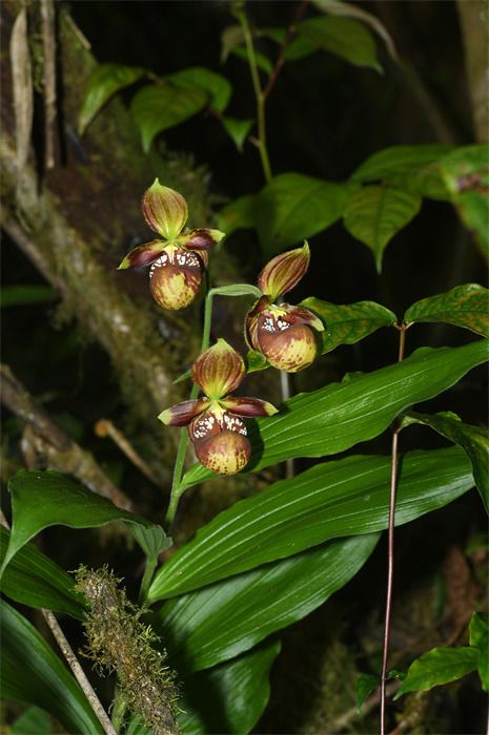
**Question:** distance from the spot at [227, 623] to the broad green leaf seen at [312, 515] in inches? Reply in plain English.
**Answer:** Going straight from the spot at [227, 623] to the broad green leaf seen at [312, 515] covers 3.5 inches.

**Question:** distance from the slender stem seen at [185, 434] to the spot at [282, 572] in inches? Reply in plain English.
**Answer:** Going straight from the slender stem seen at [185, 434] to the spot at [282, 572] covers 4.5 inches.

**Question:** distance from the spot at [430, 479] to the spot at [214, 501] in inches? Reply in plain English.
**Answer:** Going straight from the spot at [430, 479] to the spot at [214, 501] covers 10.9 inches.

